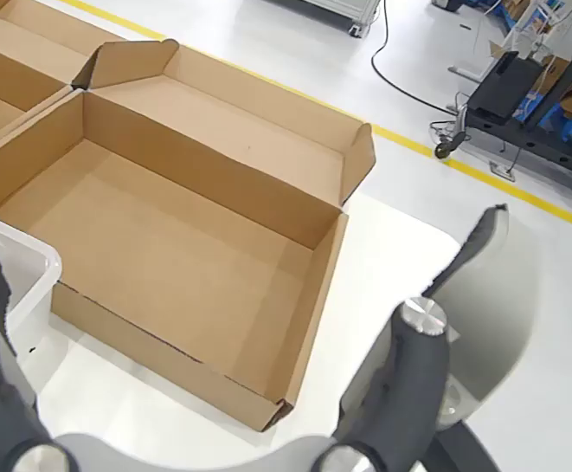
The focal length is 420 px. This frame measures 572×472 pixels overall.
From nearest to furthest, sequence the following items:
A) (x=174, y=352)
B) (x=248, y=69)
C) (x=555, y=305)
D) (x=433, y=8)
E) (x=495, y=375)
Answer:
(x=495, y=375) < (x=174, y=352) < (x=555, y=305) < (x=248, y=69) < (x=433, y=8)

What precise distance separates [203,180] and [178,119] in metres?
0.079

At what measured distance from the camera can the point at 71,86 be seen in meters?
0.418

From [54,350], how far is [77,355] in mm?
18

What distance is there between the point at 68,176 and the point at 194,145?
14.3 cm

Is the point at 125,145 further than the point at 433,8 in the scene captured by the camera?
No

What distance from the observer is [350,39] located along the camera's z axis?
269.5cm

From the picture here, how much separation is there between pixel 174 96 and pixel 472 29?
406.9 centimetres

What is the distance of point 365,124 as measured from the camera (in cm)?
61.7

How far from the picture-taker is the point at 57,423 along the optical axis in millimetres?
287

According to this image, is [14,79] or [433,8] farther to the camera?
[433,8]

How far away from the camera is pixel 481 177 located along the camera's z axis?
201.6cm

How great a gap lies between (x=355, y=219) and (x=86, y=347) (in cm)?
35.0

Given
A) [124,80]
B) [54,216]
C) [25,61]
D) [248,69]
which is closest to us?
[54,216]

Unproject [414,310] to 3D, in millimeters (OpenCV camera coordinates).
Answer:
(26, 15, 91)

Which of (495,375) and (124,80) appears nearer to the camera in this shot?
(495,375)

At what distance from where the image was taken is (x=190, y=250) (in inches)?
16.57

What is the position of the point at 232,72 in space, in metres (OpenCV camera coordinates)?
(-0.082, -0.251, 0.613)

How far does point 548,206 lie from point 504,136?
379 mm

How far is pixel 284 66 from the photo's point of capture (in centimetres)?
214.0

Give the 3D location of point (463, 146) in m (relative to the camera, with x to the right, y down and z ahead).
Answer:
(0.868, -0.443, 2.154)

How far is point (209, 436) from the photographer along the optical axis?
324mm

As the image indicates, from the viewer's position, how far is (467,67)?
2985 millimetres
